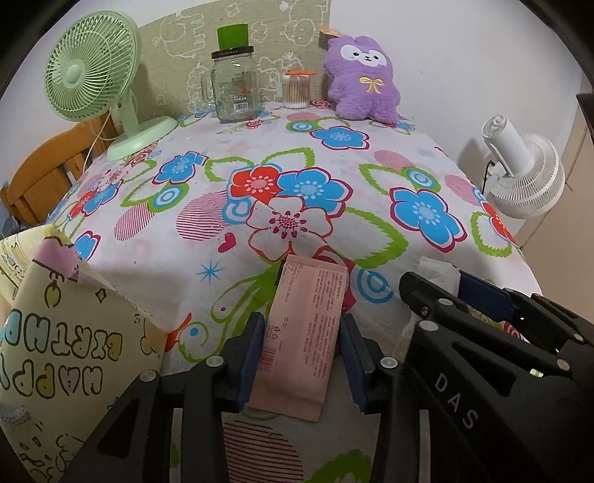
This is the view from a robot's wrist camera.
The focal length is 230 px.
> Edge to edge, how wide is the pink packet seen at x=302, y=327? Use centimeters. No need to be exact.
4 cm
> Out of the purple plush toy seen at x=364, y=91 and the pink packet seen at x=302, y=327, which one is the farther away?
the purple plush toy
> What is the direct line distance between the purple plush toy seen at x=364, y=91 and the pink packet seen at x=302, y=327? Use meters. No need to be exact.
0.39 m
